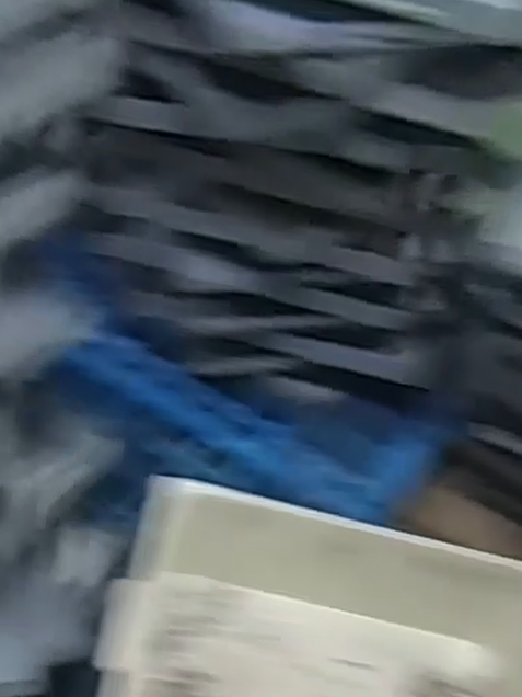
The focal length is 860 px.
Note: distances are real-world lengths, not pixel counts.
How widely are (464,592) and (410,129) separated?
39.0 centimetres

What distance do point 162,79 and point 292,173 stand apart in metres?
0.143

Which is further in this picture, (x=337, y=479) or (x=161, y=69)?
(x=337, y=479)

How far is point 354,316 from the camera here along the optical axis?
90.6 centimetres

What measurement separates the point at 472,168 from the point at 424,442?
0.922ft

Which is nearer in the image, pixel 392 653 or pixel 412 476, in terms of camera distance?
pixel 392 653

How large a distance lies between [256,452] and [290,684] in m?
0.283

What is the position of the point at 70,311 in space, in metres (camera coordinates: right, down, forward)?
(-0.197, -0.036, 0.904)

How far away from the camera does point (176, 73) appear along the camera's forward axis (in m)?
0.745

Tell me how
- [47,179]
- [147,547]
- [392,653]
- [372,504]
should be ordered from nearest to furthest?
[47,179] → [147,547] → [392,653] → [372,504]

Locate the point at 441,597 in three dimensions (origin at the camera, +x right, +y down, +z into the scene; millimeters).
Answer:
(159, 218, 739)

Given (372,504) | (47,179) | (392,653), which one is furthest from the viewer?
(372,504)

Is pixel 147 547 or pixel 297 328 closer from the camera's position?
pixel 147 547

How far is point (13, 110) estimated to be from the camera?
1.525 ft

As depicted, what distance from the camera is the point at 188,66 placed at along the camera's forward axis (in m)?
0.739

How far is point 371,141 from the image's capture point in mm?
769

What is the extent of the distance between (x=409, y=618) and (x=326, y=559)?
0.092 metres

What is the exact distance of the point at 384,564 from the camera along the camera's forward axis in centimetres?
74.5

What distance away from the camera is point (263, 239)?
2.822 feet

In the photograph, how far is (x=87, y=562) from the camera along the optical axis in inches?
29.12

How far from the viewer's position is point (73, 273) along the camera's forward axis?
34.46 inches

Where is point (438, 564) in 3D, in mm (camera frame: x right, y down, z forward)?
(155, 187, 737)

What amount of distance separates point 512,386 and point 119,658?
1.405 feet
